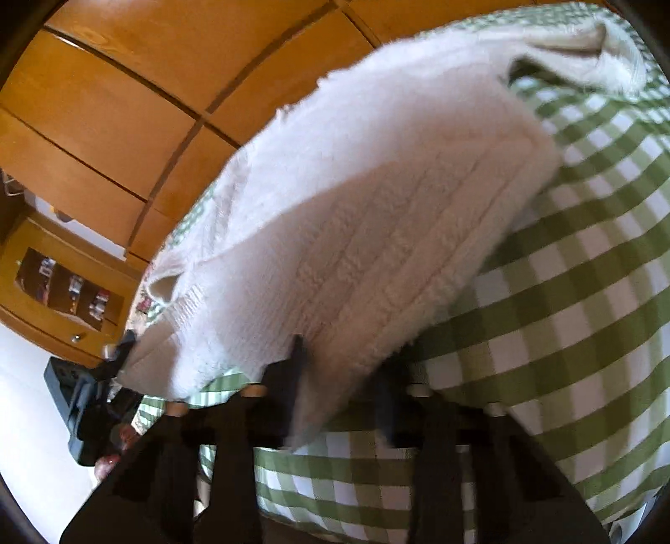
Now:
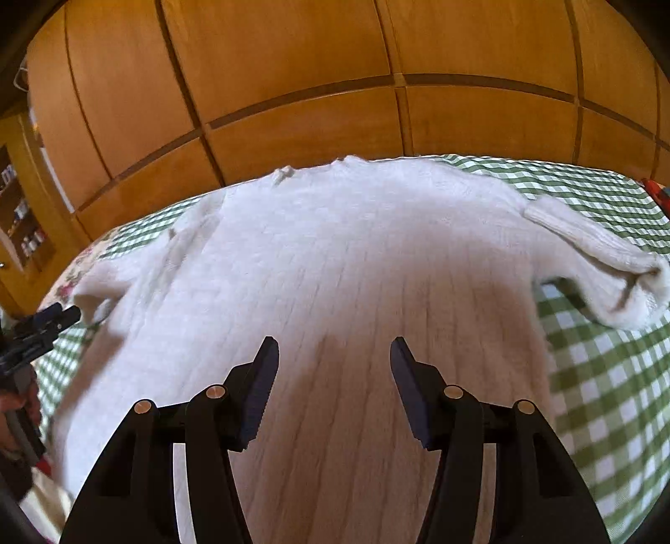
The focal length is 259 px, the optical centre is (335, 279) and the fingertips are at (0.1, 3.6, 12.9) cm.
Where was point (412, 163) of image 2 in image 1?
[380, 52]
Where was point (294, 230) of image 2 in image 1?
[309, 137]
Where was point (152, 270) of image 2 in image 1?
[208, 226]
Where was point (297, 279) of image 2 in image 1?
[327, 162]
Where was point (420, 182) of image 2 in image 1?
[390, 60]
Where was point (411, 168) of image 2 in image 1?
[381, 55]
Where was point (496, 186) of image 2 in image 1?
[450, 36]
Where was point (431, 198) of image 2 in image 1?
[403, 66]
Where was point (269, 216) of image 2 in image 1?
[287, 142]
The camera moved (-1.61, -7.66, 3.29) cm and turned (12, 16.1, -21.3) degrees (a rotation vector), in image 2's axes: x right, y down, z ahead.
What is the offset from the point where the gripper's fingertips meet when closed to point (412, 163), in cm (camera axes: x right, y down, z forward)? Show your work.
Same point in image 1: (380, 52)
Lens distortion: too large to triangulate
Depth ≈ 29.6 cm
Right of the camera ≈ 9.8 cm
Down from the camera ≈ -14.7 cm
Offset = (right, down, depth) - fingertips = (9.8, -14.7, 29.6) - (0.1, 3.6, 12.9) = (9.7, -18.3, 16.7) cm
Between the fingers? no
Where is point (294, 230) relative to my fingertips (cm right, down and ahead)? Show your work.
Same point in image 1: (309, 137)
Lens distortion: too large to triangulate
Depth ≈ 26.0 cm
Right of the camera = (x - centre x) · depth / focal length = (294 - 335) · 26.0 / 259 = -4.1 cm
Down from the camera = (y - centre y) · depth / focal length = (230 - 279) · 26.0 / 259 = -4.9 cm
Offset = (right, down, depth) - fingertips = (-4.1, -4.9, 26.0) - (0.1, 3.6, 12.9) = (-4.2, -8.5, 13.1) cm
Between the fingers? no
